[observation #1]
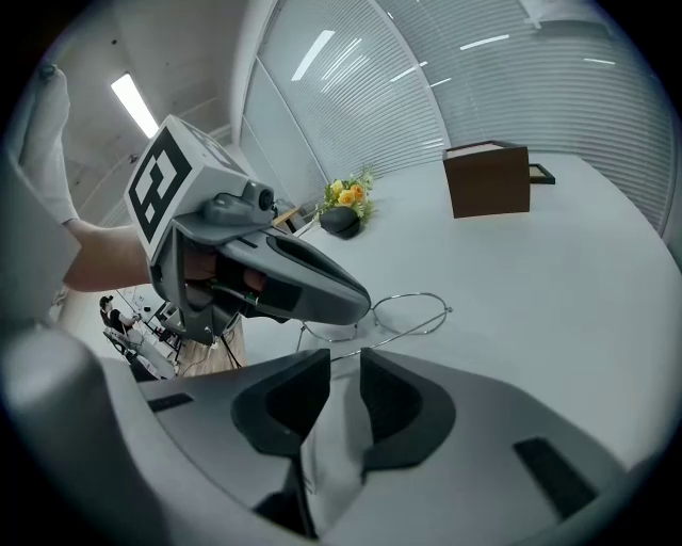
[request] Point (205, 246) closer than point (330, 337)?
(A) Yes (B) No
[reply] A
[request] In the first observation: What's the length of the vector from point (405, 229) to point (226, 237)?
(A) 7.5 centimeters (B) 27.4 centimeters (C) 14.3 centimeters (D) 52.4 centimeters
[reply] B
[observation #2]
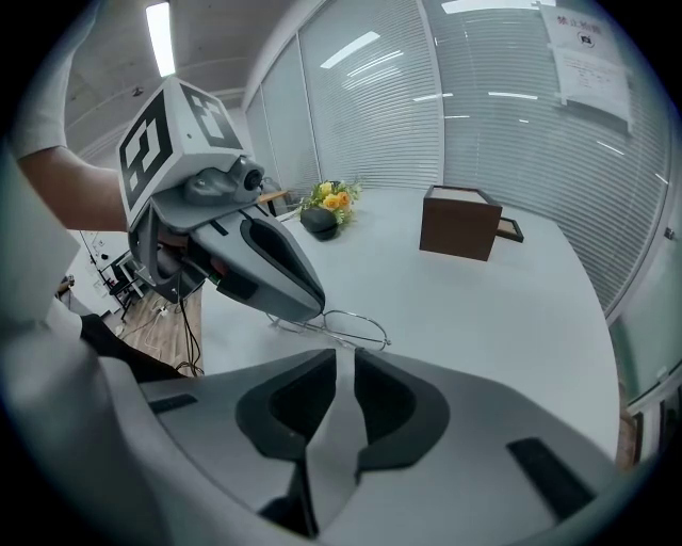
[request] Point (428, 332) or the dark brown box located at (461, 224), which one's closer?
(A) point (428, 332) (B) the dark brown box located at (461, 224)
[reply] A
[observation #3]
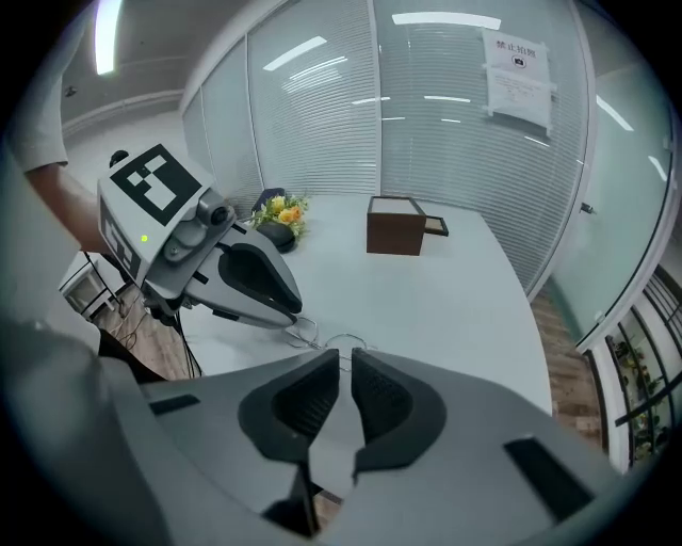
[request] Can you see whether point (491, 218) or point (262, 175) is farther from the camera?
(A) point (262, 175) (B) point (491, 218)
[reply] A
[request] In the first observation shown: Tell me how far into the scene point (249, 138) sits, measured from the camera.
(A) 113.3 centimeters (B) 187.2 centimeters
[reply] B
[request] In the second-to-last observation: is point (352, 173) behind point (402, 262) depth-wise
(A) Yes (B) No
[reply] A
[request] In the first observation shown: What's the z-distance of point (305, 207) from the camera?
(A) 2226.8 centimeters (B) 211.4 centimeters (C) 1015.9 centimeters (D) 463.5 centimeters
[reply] B
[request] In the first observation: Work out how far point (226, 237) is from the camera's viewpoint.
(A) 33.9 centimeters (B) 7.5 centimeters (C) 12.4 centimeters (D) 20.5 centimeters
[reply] B
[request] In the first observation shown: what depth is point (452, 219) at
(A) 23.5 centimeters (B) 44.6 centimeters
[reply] A
